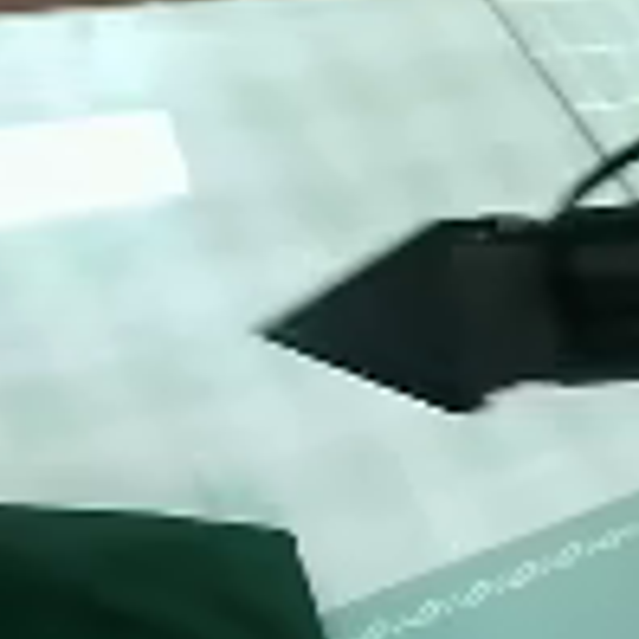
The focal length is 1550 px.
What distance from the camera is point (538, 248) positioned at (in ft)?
1.608

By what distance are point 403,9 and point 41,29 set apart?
0.850ft

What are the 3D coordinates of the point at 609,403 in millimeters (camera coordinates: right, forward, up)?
(156, 861, -46)

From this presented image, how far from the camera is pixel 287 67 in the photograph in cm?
90.4

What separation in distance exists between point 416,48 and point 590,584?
0.366m

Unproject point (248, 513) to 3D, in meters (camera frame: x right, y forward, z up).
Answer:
(-0.032, 0.701, -0.088)

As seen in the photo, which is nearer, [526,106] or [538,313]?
[538,313]

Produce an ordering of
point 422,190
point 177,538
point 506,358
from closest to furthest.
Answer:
point 506,358 → point 177,538 → point 422,190

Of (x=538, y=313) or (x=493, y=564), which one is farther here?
(x=493, y=564)

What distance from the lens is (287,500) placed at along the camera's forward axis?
28.20 inches

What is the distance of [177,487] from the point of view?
27.23 inches

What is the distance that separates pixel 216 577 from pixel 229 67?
351 mm

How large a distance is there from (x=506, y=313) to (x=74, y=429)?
262 millimetres

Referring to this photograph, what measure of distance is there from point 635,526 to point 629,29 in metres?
0.423

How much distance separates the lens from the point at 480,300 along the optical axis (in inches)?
19.17

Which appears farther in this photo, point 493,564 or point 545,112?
point 545,112

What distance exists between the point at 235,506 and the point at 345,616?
0.229ft

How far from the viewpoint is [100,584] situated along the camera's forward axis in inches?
23.40

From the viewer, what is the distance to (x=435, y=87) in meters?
0.960

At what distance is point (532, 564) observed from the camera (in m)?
0.756

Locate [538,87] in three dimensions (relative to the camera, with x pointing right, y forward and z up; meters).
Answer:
(0.135, 1.011, 0.144)

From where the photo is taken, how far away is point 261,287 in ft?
2.596

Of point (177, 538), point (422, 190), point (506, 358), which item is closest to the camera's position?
point (506, 358)
